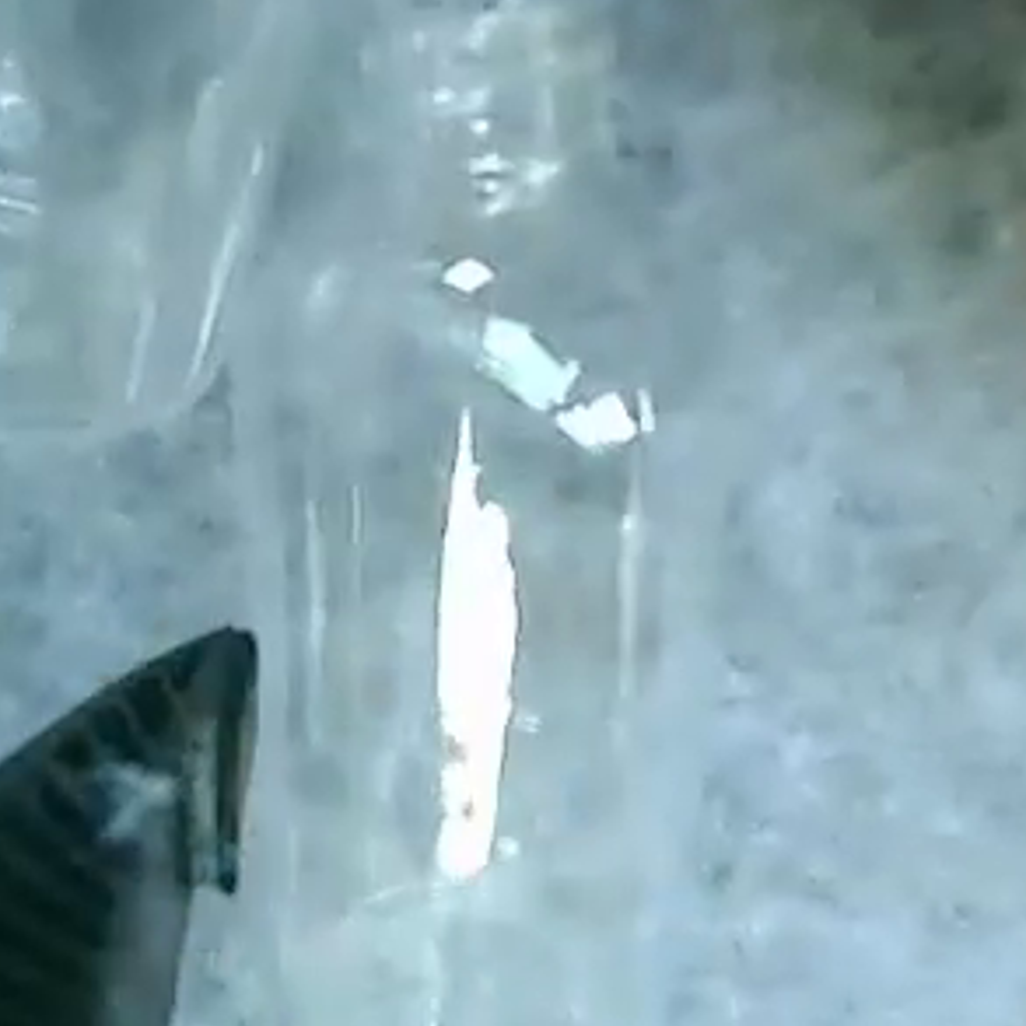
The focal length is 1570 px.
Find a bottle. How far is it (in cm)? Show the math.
Location: (446, 404)
Endpoints: (261, 593), (660, 584)
Apparent size = sqrt((660 - 261)^2 + (593 - 584)^2) = 399 px
Real size: about 4.2 cm
Distance = focal length * real size / apparent size = 1570 * 4.2 / 399 = 16.5 cm
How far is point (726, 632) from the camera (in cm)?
16.7
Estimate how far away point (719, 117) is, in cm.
14.1
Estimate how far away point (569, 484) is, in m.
0.16
